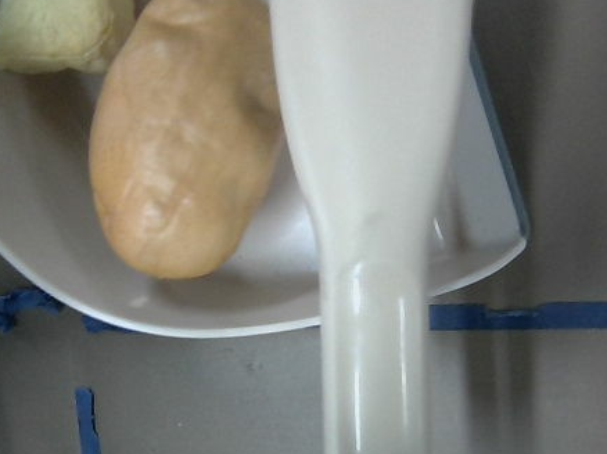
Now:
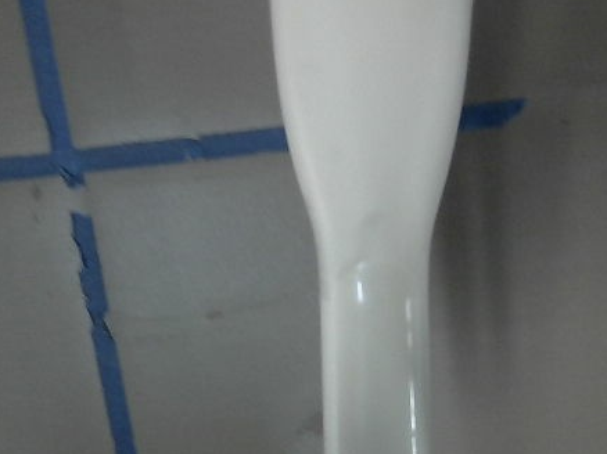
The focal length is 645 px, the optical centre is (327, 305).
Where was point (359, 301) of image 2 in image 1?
moved
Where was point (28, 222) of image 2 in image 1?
[603, 382]
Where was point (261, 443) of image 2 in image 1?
out of view
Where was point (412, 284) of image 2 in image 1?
moved
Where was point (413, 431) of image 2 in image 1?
moved
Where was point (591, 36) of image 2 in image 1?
out of view
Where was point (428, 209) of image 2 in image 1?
moved
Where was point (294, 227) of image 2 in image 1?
out of view
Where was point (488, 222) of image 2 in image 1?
out of view
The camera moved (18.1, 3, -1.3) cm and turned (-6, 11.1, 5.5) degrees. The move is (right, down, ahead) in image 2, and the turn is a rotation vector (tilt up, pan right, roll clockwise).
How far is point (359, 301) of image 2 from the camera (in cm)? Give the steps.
Same point in image 1: it moved, so can't triangulate
Estimated depth ≈ 14.1 cm
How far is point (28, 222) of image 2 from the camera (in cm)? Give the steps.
Same point in image 1: (603, 382)
Lens distortion: small
With the camera's turn undone = (603, 382) rotated by (6, -11.1, -5.5) degrees = (466, 292)
Parallax in x = 466 - 28 = 438 px
Pixels from centre = 466 - 327 = 139 px
Depth = (focal length × move right - pixels from centre × move ahead) / parallax = (645 × 18.1 - 139 × (-1.3)) / 438 = (11674.5 - (-180.7)) / 438 = 11855.2 / 438 = 27.1 cm
